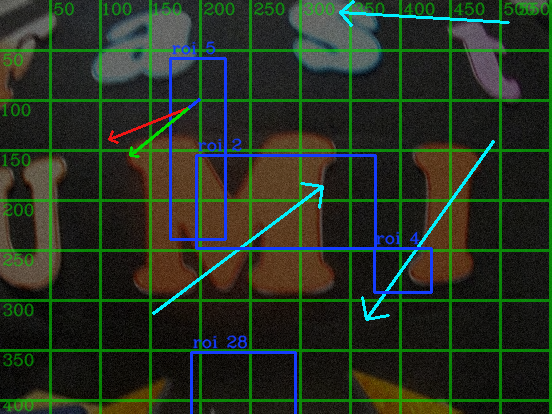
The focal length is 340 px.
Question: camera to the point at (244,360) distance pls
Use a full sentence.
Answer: The point at (244,360) lies at roughly 56.2 centimeters from the camera.

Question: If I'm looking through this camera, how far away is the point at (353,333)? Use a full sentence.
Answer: The picture puts the point at (353,333) at a depth of 56.8 centimeters.

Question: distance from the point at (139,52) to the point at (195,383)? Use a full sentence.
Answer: Taking depth into account, the point at (139,52) and the point at (195,383) are 77.4 centimeters apart.

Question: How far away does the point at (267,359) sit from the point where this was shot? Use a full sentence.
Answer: Seen from the camera, the point at (267,359) lies at a depth of 56.4 centimeters.

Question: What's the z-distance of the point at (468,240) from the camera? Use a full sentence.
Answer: From where the picture was taken, the point at (468,240) is about 58.5 centimeters away.

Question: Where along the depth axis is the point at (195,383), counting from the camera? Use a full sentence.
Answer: From the lens, the point at (195,383) is about 56.5 centimeters away.

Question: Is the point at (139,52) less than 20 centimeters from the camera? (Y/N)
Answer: N

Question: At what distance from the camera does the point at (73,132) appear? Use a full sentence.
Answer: In this image, the depth of the point at (73,132) is roughly 53.0 centimeters.

